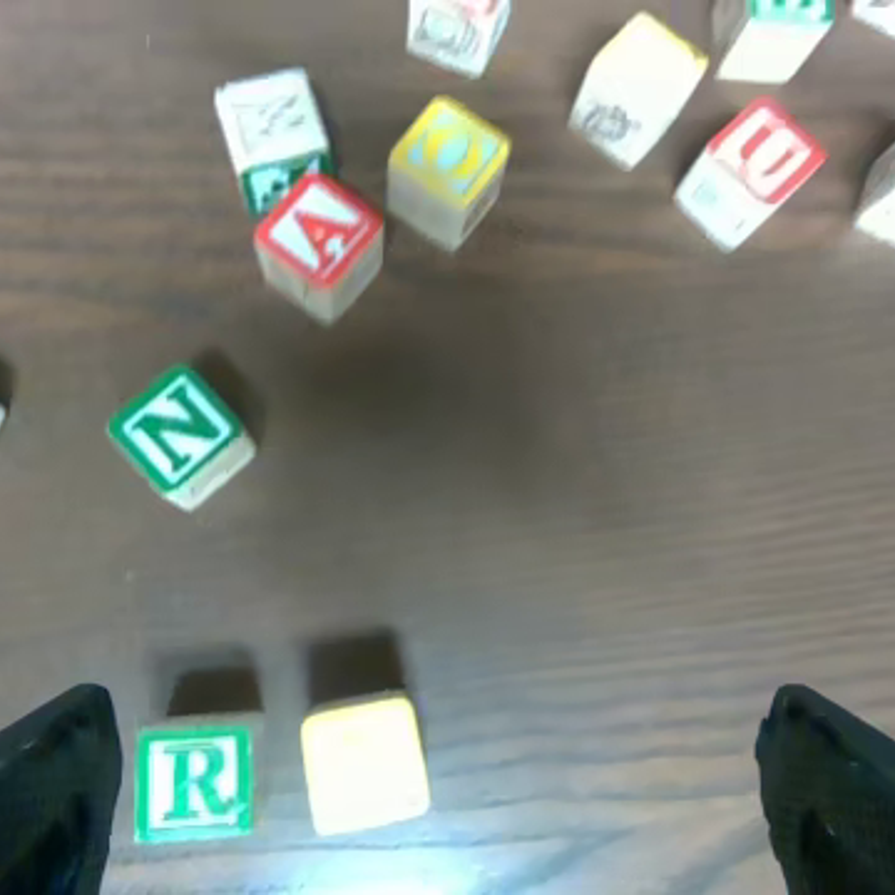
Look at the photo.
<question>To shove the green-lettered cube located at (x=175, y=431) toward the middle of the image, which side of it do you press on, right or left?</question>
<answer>left</answer>
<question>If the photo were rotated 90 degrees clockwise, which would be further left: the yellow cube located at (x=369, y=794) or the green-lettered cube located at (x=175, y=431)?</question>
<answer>the yellow cube</answer>
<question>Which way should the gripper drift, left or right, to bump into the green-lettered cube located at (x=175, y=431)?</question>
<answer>left</answer>
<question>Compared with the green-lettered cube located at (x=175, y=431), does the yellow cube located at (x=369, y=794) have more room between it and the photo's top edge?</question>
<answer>yes</answer>
